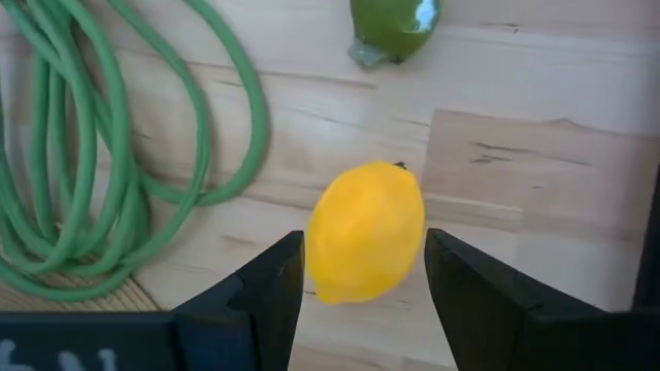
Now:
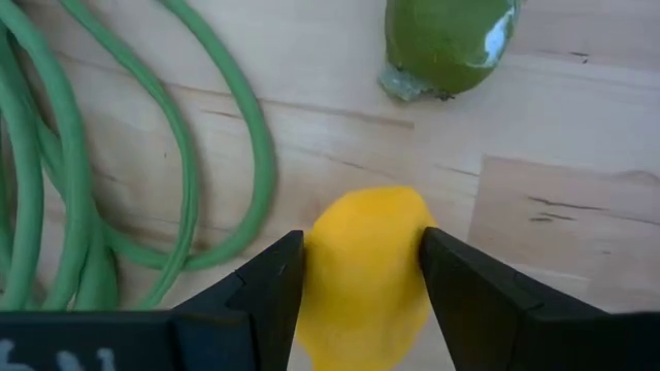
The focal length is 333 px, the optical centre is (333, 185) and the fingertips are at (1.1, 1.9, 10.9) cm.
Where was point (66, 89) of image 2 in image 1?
[116, 68]
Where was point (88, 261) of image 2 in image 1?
[127, 194]
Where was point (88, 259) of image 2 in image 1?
[127, 192]
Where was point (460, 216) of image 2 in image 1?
[416, 160]
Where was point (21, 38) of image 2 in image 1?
[86, 29]
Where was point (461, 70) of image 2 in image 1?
[401, 37]
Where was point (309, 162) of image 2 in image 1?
[296, 119]
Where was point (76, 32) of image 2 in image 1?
[123, 27]
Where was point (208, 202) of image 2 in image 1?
[217, 153]
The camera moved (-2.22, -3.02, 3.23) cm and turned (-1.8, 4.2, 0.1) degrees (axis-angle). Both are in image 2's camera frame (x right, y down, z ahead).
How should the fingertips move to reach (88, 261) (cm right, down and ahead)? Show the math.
Same point in image 1: (127, 194)
Lens distortion: small
Without the rotation = (127, 194) rotated by (1.8, -4.2, -0.1) degrees = (92, 184)
Shift in y = 184 - 261 = -77 px
Pixels from centre = 184 - 185 = -1 px
Depth = (focal length * move down - pixels from centre * move ahead) / shift = (333 * (-3.02) - (-1) * 3.23) / (-77) = (-1005.66 - (-3.23)) / (-77) = -1002.43 / (-77) = 13.0 cm
Right of the camera ≈ -9.8 cm
Down from the camera ≈ 3.0 cm
From the fingertips = (right, down, depth) - fingertips = (-9.8, 3.0, 13.0) - (1.1, 1.9, 10.9) = (-10.9, 1.1, 2.1) cm
If I closed now, would that point be between the fingertips? no
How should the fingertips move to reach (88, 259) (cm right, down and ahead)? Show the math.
Same point in image 1: (127, 192)
Lens distortion: small
Without the rotation = (127, 192) rotated by (1.8, -4.2, -0.1) degrees = (92, 182)
Shift in y = 182 - 259 = -77 px
Pixels from centre = 182 - 185 = -3 px
Depth = (focal length * move down - pixels from centre * move ahead) / shift = (333 * (-3.02) - (-3) * 3.23) / (-77) = (-1005.66 - (-9.69)) / (-77) = -995.97 / (-77) = 12.9 cm
Right of the camera ≈ -9.7 cm
Down from the camera ≈ 2.9 cm
From the fingertips = (right, down, depth) - fingertips = (-9.7, 2.9, 12.9) - (1.1, 1.9, 10.9) = (-10.8, 1.0, 2.0) cm
If I closed now, would that point be between the fingertips? no
